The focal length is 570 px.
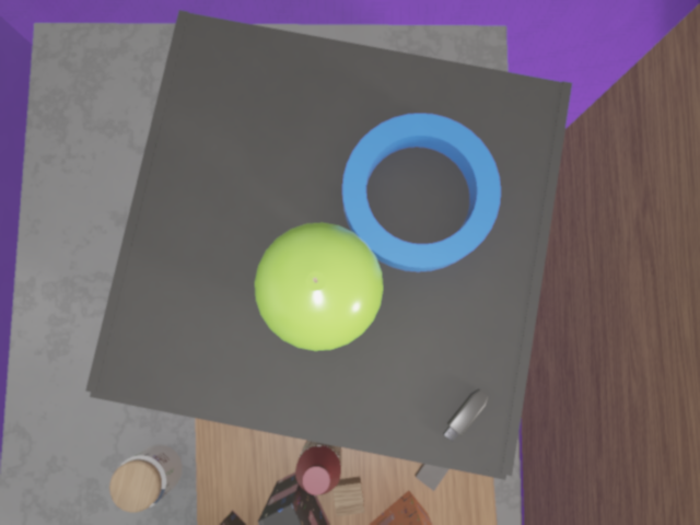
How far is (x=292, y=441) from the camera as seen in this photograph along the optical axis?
78.1 cm

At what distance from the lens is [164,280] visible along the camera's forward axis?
1.328ft

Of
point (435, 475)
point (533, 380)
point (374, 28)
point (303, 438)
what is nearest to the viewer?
point (303, 438)

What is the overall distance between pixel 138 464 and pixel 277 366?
15.37 inches

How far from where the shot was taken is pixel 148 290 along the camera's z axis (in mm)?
404

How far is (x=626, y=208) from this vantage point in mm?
1027

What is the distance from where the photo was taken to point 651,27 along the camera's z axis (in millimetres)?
1789

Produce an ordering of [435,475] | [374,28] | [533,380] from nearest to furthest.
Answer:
1. [435,475]
2. [374,28]
3. [533,380]

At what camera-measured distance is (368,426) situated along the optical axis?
39.3 cm

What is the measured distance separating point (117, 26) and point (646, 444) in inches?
42.11

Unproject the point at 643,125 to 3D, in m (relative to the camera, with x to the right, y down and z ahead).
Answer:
(0.496, -0.232, 0.967)

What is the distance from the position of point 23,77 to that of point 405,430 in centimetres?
87.1

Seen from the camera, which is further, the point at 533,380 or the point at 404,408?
the point at 533,380

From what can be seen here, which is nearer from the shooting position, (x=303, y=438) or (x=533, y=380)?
(x=303, y=438)

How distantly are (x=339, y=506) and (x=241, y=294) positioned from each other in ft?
1.464

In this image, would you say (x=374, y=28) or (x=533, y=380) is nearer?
(x=374, y=28)

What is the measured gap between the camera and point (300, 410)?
394 millimetres

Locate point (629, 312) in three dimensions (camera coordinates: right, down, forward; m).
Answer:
(0.495, 0.088, 1.013)

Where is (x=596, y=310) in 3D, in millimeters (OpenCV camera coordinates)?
(494, 95, 1147)

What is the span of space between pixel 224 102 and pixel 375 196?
0.431 ft

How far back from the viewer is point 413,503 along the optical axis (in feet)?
2.335

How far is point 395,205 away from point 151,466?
48.2cm

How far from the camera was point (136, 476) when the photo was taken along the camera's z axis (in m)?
0.684
